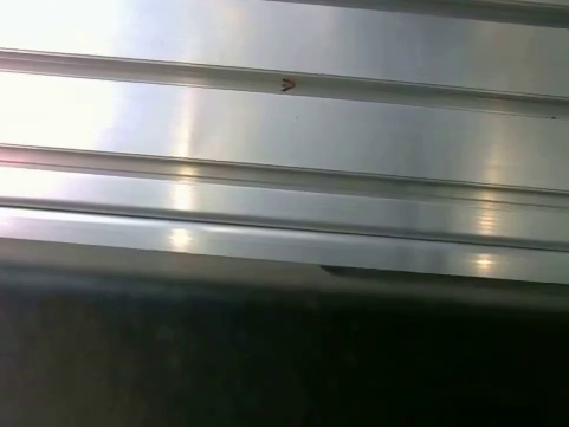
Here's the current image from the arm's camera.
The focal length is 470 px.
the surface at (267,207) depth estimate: 20.5 centimeters.
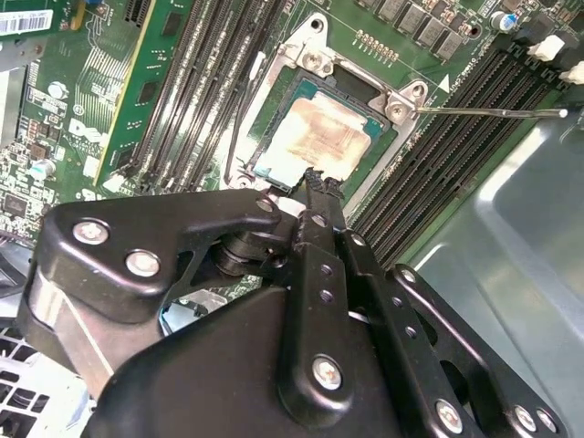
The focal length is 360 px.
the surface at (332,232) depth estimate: 12.4 centimeters.
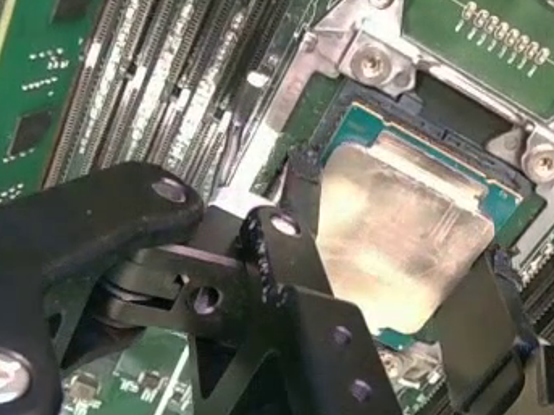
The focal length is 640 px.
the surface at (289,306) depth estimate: 8.9 centimeters.
